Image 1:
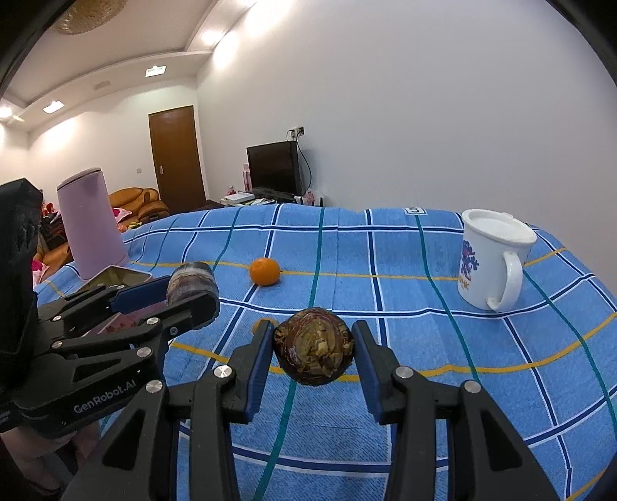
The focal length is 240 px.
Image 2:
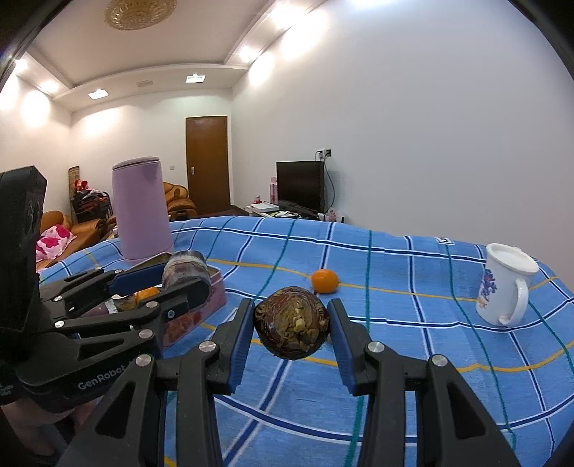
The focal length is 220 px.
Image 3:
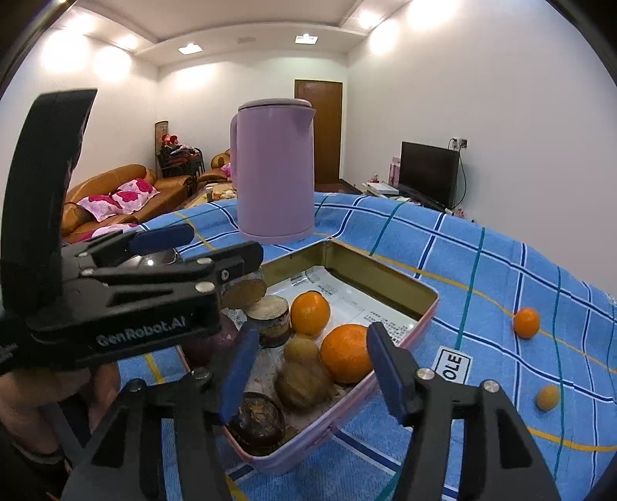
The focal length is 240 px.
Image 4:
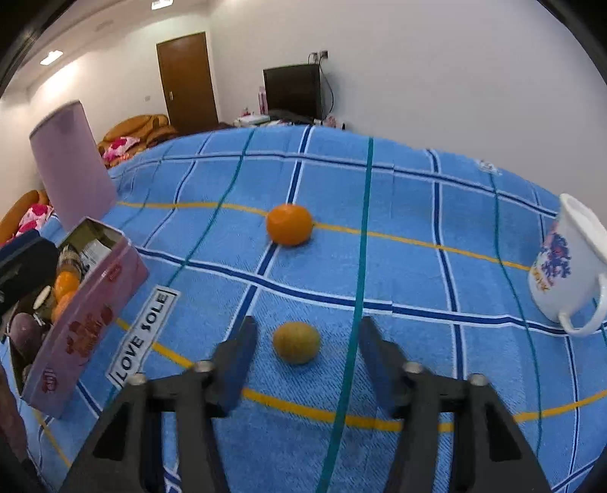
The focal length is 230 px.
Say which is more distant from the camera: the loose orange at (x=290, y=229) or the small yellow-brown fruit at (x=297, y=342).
loose orange

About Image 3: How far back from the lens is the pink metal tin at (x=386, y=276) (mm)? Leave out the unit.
236

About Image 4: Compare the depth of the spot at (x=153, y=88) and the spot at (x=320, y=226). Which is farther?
spot at (x=153, y=88)

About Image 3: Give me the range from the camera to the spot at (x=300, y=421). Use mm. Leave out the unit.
137

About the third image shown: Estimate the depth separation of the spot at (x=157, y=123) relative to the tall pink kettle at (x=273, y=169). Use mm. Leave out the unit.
2794

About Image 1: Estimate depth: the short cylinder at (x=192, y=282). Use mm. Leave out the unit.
143

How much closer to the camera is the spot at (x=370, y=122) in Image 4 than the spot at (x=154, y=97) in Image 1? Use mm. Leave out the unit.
1490

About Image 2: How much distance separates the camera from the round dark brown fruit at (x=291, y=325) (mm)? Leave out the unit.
102

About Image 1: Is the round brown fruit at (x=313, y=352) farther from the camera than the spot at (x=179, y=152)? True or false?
False.

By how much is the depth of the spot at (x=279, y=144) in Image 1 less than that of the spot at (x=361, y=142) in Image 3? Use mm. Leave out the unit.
1514

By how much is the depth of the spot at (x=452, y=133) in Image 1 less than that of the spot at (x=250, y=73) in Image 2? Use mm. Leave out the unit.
1935

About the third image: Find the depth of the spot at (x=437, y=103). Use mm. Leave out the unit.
1466

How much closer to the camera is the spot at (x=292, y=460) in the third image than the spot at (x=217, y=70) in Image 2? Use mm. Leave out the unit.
2715

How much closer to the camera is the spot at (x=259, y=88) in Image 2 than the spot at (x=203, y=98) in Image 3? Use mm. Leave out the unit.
501

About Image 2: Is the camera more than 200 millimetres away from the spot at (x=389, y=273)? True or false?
True.

